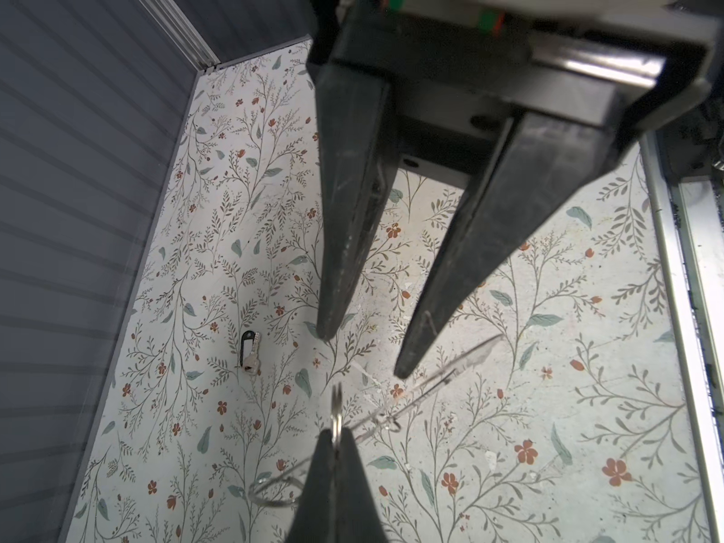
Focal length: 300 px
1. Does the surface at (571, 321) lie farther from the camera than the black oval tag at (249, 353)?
no
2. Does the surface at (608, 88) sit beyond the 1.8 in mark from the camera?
yes
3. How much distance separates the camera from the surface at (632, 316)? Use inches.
11.8 in or so.
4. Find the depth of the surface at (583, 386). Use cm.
Around 29.4 cm.
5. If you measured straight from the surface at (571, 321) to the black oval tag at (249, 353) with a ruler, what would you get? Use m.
About 0.368 m apart.
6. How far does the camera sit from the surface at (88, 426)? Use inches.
About 18.5 in.
